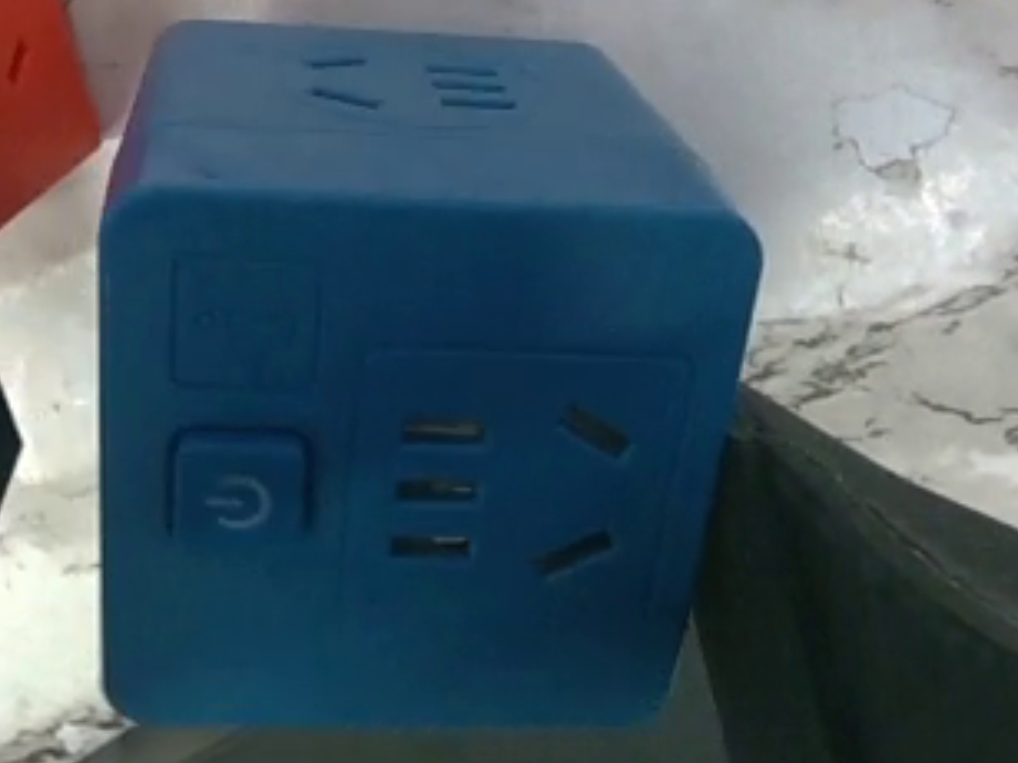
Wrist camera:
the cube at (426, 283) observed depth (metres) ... 0.112
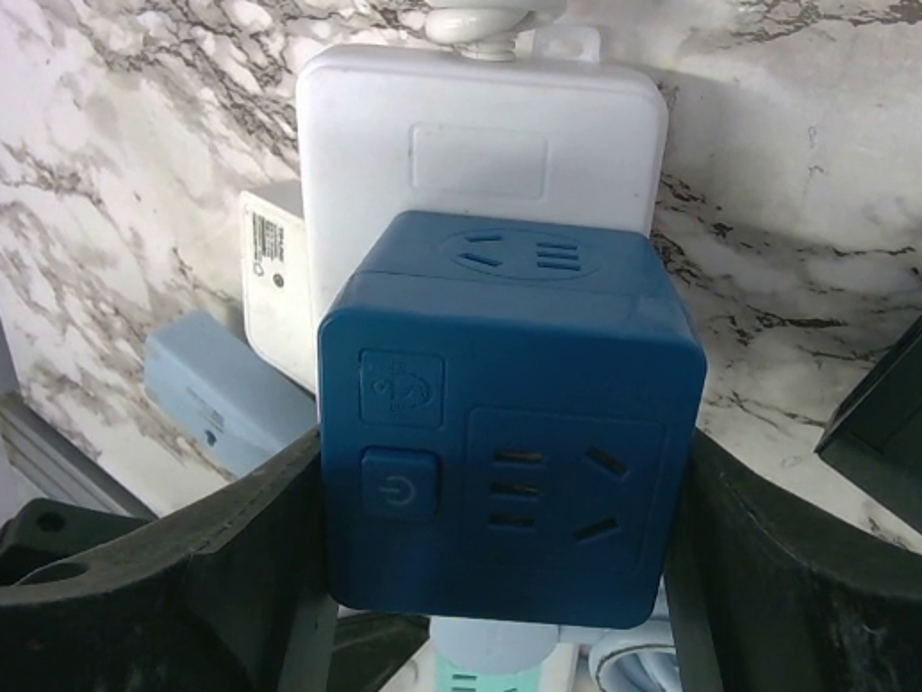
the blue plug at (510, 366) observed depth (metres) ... 0.106
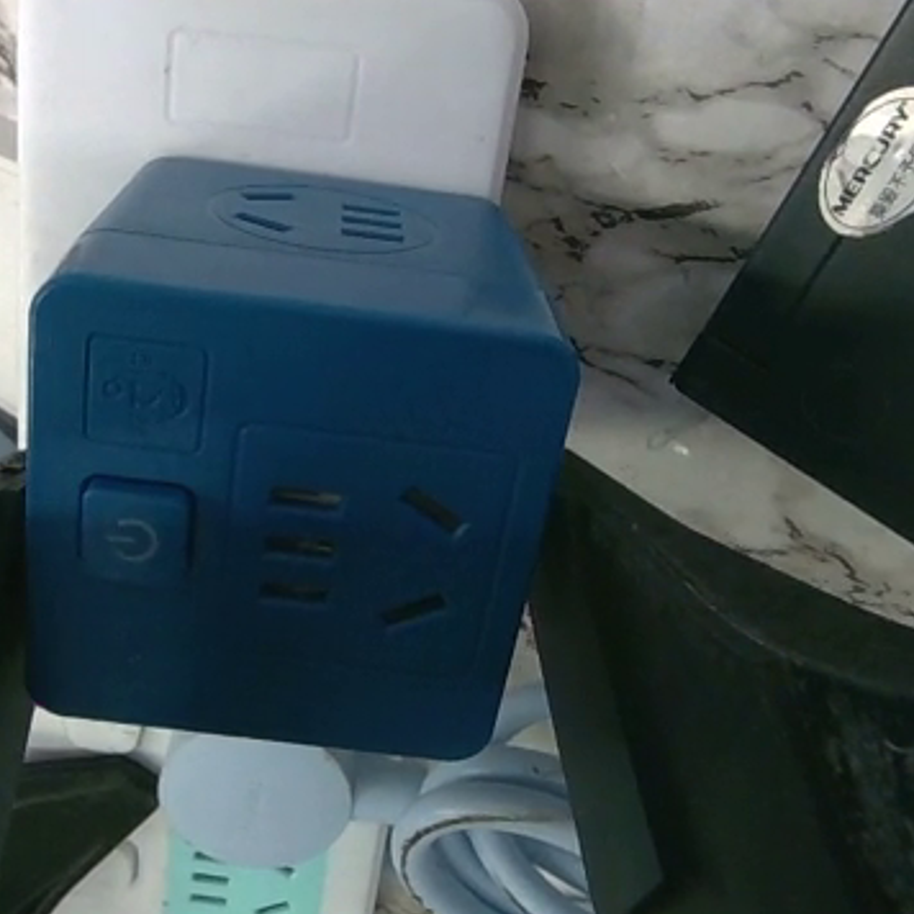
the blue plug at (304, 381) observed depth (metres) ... 0.108
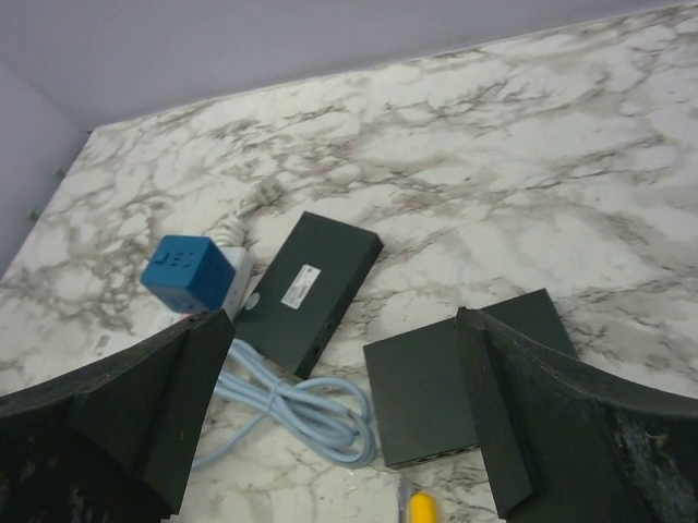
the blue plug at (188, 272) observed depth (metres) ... 0.398
